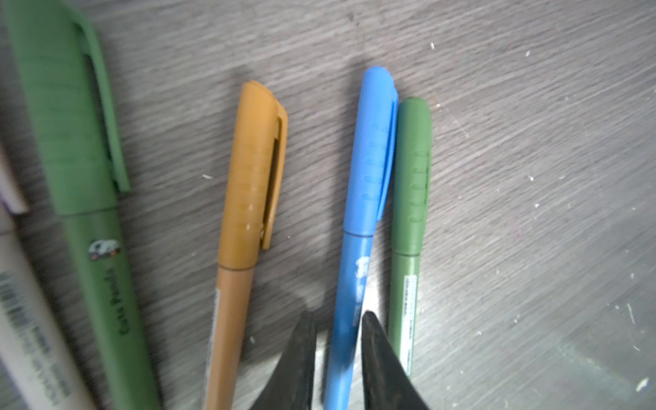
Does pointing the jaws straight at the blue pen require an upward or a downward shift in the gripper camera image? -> up
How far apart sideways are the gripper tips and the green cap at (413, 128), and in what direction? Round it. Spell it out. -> three centimetres right
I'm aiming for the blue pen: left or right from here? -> right
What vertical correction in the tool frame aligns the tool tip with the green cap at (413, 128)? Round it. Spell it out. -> seven centimetres up
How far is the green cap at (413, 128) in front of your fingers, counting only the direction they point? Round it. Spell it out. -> three centimetres
